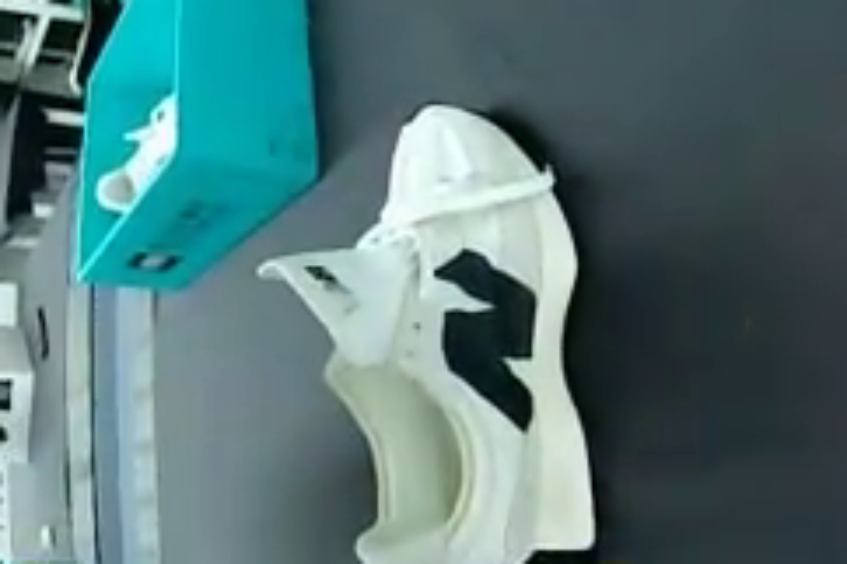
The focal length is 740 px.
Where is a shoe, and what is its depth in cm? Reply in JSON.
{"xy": [467, 387], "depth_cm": 36.0}
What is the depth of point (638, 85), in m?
0.364
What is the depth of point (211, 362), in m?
0.846
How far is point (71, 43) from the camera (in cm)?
450.9
